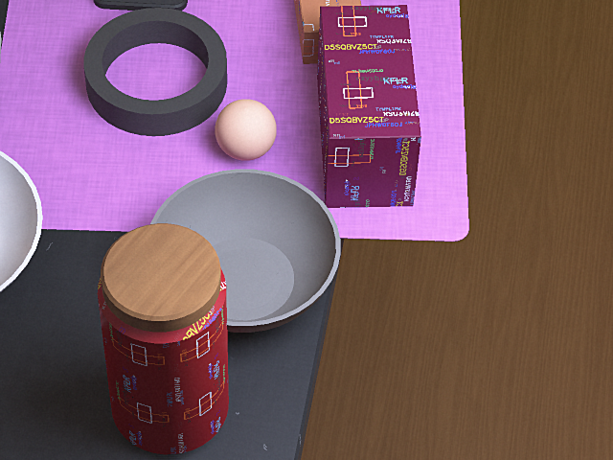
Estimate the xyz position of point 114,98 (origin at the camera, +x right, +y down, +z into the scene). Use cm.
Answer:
(-13.4, -9.2, 126.5)

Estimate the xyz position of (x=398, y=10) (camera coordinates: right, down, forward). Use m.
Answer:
(0.064, -0.152, 1.251)

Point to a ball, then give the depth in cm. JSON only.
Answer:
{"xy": [245, 129], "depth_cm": 123.3}

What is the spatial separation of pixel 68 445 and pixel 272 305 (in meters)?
0.164

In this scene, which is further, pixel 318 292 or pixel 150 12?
pixel 150 12

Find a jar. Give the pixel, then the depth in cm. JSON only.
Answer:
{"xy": [165, 337], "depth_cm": 101.6}

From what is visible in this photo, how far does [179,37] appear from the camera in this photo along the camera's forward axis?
1320mm

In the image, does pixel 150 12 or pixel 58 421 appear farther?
pixel 150 12

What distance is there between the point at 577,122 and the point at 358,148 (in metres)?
0.996

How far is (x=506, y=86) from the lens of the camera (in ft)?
7.126

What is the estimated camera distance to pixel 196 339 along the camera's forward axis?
1.025m

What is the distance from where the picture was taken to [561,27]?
223.3 cm

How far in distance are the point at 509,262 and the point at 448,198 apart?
2.559 feet

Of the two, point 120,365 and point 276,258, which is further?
point 276,258

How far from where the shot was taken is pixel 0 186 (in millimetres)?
1223

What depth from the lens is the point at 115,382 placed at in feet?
3.535

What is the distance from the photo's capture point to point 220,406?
111.0 cm

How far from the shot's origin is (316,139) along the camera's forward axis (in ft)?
4.194

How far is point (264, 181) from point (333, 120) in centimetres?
6.3
